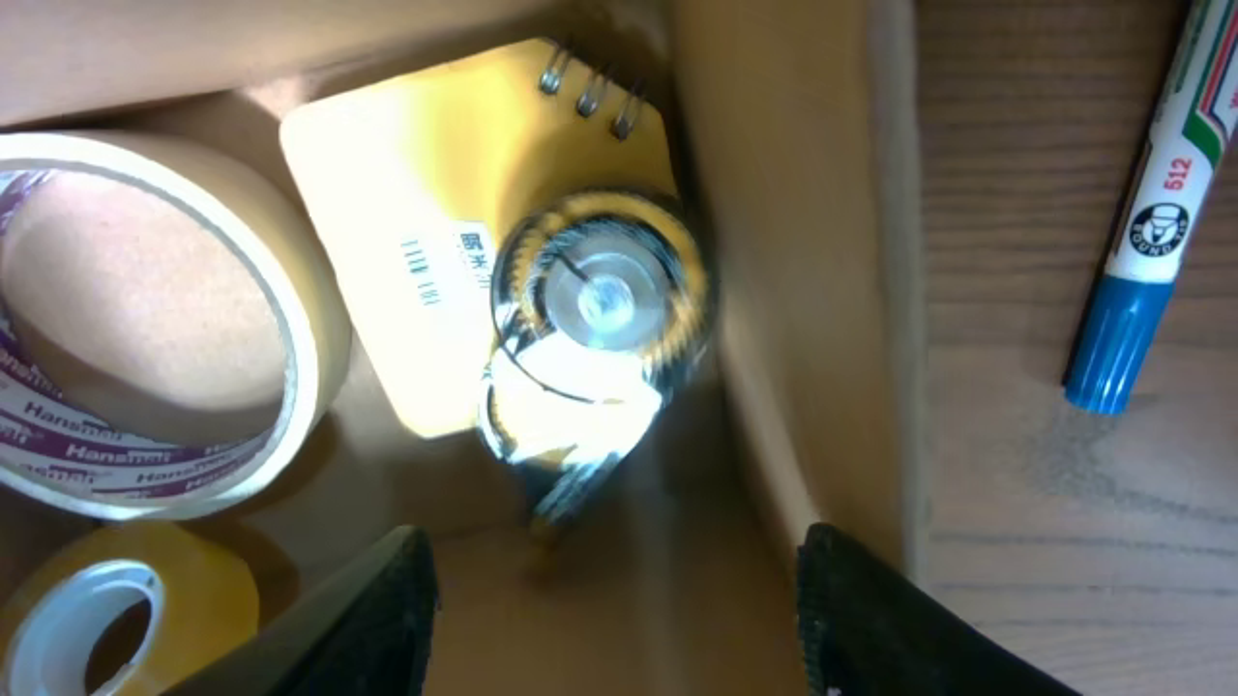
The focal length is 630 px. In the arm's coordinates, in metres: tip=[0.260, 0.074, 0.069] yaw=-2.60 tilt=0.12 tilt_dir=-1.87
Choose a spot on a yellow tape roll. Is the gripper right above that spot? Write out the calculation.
Yellow tape roll: pixel (144, 561)
Spot straight below the gripper: (593, 425)
Offset right in the image ≈ -0.103 m
Offset up in the image ≈ -0.030 m
Image right, in the arm's axes = (cos(yaw), sin(yaw)) = (cos(-2.60), sin(-2.60)) = (-0.857, -0.516)
Image up, in the arm's axes = (-sin(yaw), cos(yaw)) = (0.516, -0.857)
Move = offset right * image right + offset up * image up = -0.103 * (-0.857, -0.516) + (-0.030) * (0.516, -0.857) = (0.073, 0.079) m
New position = tip + move = (0.260, 0.074) + (0.073, 0.079) = (0.333, 0.153) m
Distance to move = sqrt(0.073^2 + 0.079^2) = 0.108 m
Lined up (within 0.02 m)? 0.108 >= 0.02, so no
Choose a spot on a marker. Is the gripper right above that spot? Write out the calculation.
Marker: pixel (1196, 109)
Spot straight below the gripper: (593, 425)
Offset right in the image ≈ 0.144 m
Offset up in the image ≈ 0.067 m
Image right, in the arm's axes = (cos(yaw), sin(yaw)) = (cos(-2.60), sin(-2.60)) = (-0.857, -0.516)
Image up, in the arm's axes = (-sin(yaw), cos(yaw)) = (0.516, -0.857)
Move = offset right * image right + offset up * image up = 0.144 * (-0.857, -0.516) + 0.067 * (0.516, -0.857) = (-0.089, -0.132) m
New position = tip + move = (0.260, 0.074) + (-0.089, -0.132) = (0.171, -0.058) m
Distance to move = sqrt((-0.089)^2 + (-0.132)^2) = 0.159 m
Lined up (within 0.02 m)? 0.159 >= 0.02, so no
